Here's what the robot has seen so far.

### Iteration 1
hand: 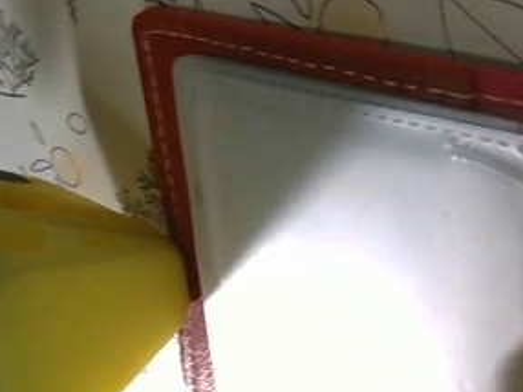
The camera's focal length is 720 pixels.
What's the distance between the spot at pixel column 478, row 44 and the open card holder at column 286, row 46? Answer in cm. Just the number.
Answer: 2.7
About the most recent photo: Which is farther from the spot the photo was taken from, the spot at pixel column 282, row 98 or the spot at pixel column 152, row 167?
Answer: spot at pixel column 152, row 167

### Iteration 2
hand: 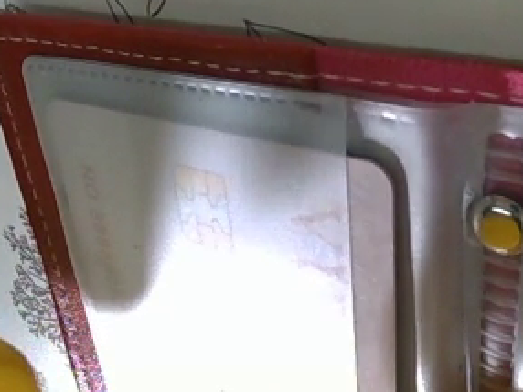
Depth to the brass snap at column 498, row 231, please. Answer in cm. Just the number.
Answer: 7.0
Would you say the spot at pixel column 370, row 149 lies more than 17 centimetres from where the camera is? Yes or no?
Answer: no
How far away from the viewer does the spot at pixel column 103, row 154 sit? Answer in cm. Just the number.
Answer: 10.4

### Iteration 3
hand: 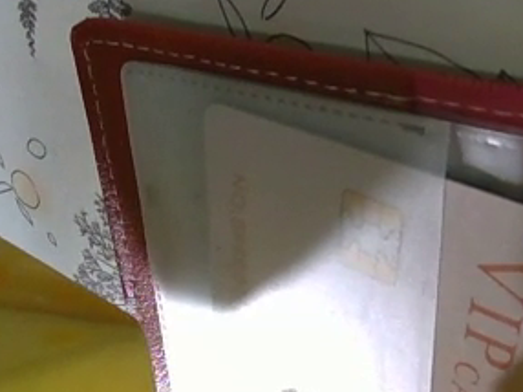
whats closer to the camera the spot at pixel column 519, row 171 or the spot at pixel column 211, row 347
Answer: spot at pixel column 519, row 171

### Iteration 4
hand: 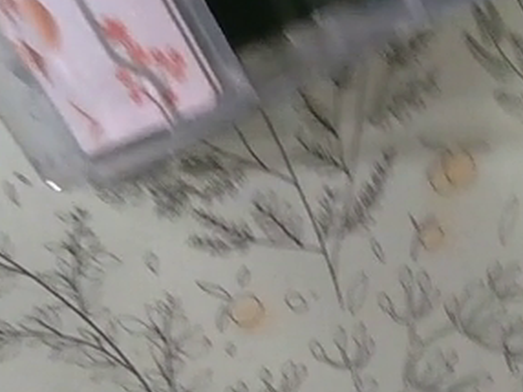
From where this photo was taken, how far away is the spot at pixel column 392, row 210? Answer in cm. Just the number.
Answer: 19.2
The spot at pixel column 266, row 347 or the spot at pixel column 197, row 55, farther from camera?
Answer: spot at pixel column 266, row 347
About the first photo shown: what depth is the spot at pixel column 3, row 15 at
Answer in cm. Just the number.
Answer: 14.2
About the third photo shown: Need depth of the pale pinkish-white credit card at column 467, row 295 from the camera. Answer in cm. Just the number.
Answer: 8.4
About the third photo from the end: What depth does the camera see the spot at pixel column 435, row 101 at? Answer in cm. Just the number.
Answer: 6.9
